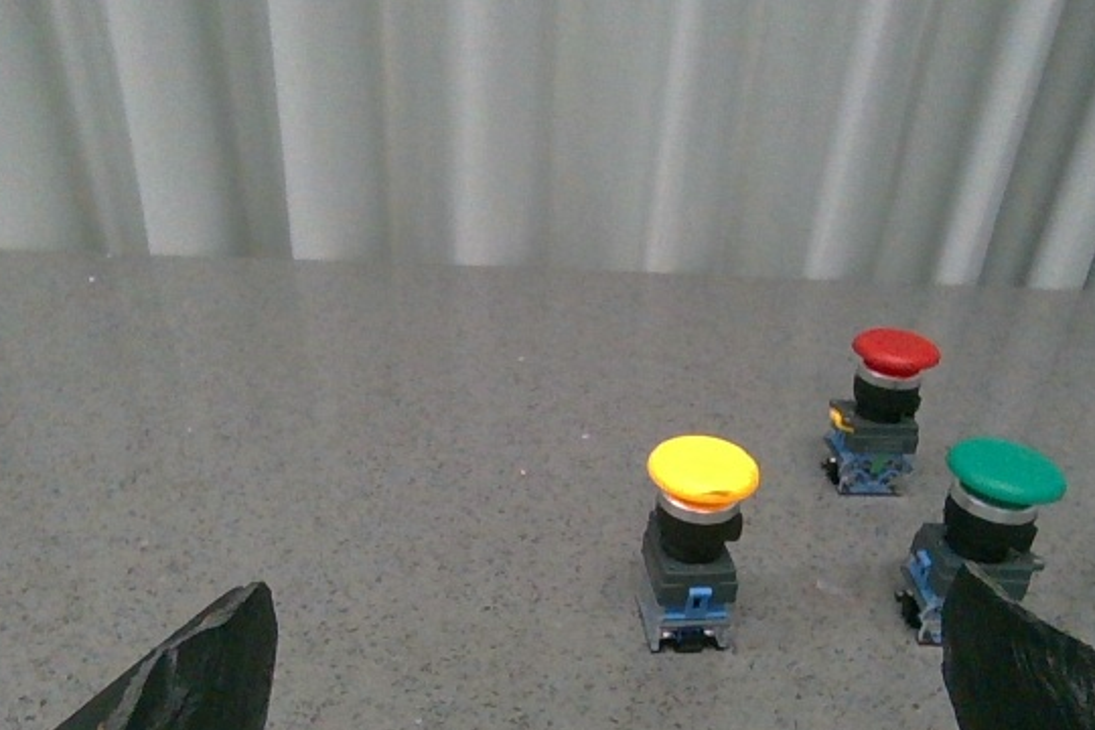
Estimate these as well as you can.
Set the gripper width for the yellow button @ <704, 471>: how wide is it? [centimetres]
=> about 3.9 centimetres
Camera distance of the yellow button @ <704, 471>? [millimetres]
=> about 281 millimetres
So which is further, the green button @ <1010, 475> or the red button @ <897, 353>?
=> the red button
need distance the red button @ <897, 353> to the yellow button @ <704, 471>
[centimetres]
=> about 14.3 centimetres
